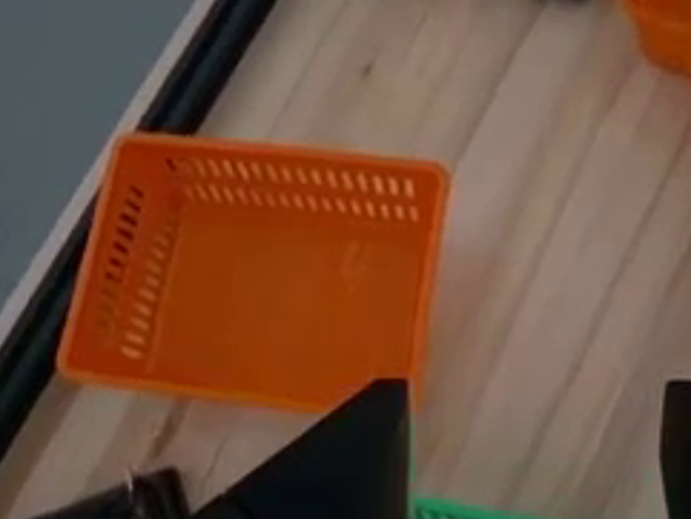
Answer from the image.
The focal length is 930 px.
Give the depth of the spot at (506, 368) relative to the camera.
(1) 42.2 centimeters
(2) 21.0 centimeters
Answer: (1)
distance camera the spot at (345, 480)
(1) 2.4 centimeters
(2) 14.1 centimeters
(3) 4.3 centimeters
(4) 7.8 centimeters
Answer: (4)
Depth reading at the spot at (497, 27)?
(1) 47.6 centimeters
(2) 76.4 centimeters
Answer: (1)
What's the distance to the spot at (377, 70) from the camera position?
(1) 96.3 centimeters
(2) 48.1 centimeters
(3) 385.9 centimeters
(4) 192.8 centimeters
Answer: (2)
